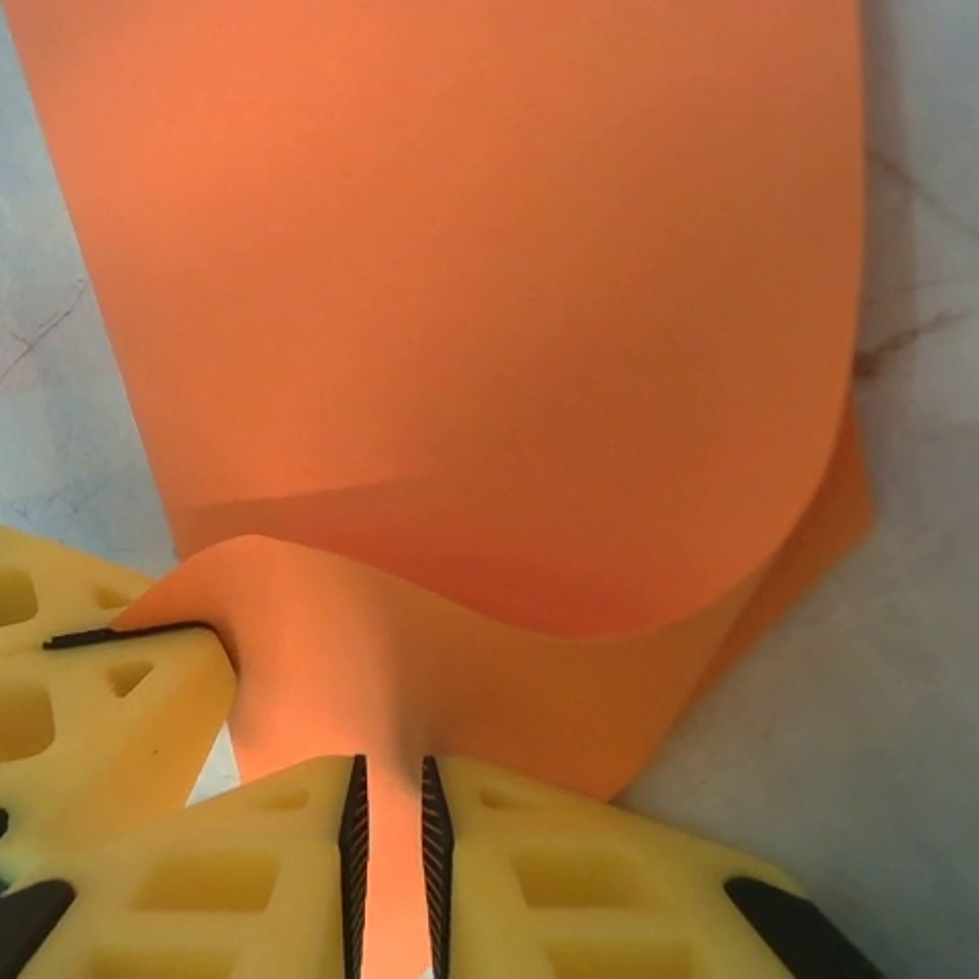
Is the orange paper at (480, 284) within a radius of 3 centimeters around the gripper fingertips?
no
